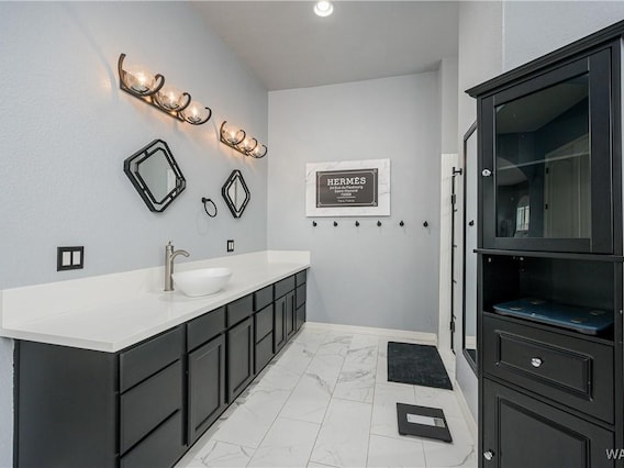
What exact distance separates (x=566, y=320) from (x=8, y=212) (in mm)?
2218

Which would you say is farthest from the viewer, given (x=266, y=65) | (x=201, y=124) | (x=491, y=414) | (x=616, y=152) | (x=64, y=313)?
(x=266, y=65)

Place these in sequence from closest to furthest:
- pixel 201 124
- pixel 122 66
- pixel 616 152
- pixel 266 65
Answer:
pixel 616 152 < pixel 122 66 < pixel 201 124 < pixel 266 65

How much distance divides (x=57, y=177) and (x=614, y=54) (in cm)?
222

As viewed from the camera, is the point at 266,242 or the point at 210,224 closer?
the point at 210,224

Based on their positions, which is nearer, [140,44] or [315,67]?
[140,44]

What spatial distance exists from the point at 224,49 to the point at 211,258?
2.02 metres

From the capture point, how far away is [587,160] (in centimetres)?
93

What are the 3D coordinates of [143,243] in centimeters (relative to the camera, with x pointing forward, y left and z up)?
(193, 111, -6)

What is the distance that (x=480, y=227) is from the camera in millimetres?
1240

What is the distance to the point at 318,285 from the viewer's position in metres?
3.64

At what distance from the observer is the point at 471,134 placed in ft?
6.49

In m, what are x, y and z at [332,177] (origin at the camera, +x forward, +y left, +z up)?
(3.53, -0.25, 0.69)

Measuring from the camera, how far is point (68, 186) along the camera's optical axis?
4.85ft

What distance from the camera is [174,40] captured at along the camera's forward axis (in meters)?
2.20

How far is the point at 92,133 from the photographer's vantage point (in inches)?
63.0

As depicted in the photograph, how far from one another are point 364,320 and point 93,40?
336cm

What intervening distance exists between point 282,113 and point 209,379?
3.16 metres

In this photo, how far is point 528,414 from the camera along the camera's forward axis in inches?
41.1

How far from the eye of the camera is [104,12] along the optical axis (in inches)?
65.8

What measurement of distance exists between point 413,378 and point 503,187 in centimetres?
191

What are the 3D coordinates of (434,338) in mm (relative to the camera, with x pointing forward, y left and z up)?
(3251, -1385, -1184)

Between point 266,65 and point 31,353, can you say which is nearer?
point 31,353
